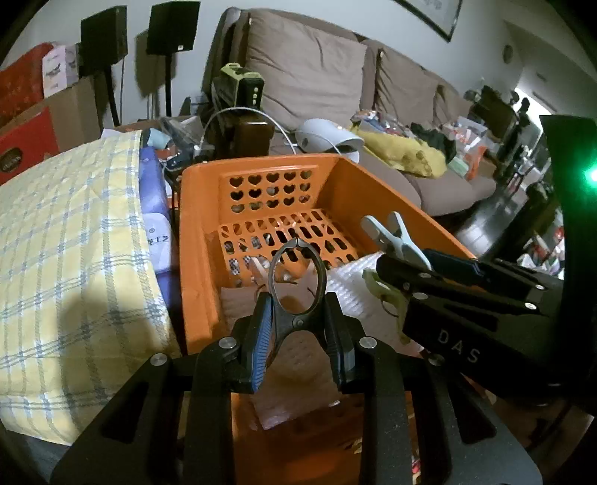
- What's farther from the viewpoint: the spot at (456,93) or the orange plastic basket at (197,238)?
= spot at (456,93)
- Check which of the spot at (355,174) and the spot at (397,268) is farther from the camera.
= spot at (355,174)
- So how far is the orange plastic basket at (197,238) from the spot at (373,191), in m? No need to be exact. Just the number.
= 0.22
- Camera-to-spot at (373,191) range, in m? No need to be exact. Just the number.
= 0.28
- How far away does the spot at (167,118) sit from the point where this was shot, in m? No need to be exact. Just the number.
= 0.58
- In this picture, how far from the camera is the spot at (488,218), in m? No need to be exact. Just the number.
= 1.70
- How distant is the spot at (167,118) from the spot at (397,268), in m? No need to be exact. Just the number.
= 0.77
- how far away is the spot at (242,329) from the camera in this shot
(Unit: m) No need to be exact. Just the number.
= 0.09
